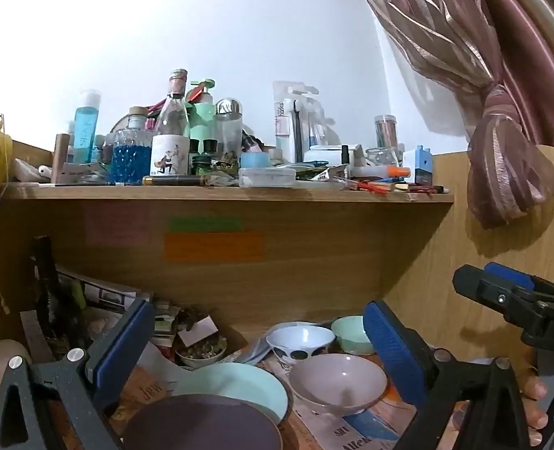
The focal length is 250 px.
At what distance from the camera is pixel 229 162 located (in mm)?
337

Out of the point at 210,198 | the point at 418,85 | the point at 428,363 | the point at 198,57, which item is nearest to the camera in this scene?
the point at 428,363

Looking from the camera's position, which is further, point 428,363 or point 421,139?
point 421,139

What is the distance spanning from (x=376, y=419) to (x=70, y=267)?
2.099ft

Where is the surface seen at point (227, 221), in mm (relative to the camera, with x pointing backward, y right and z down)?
(-490, -96, -7)

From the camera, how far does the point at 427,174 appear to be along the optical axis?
46.3cm

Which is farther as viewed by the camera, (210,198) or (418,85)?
(418,85)

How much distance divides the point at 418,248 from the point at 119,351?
572mm

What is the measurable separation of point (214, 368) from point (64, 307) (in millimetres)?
288

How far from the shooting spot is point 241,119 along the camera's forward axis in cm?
40.2

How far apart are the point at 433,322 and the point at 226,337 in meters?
0.459

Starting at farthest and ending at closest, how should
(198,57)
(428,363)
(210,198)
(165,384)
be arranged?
(198,57), (165,384), (210,198), (428,363)

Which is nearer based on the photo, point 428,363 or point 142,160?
point 428,363

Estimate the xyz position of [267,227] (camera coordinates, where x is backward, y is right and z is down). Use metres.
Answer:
(-0.518, -0.020, 0.005)

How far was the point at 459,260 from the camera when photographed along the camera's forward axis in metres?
0.390

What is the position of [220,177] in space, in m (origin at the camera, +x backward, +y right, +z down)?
(-0.284, -0.066, -0.056)

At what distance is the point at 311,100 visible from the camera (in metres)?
0.512

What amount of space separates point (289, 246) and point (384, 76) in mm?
586

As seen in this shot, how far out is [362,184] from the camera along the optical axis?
0.347 meters

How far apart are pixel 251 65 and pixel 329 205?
370 millimetres

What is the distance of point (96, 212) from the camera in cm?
39.8

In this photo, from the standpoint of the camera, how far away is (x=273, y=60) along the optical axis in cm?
50.8

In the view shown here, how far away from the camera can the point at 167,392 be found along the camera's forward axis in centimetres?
31.3
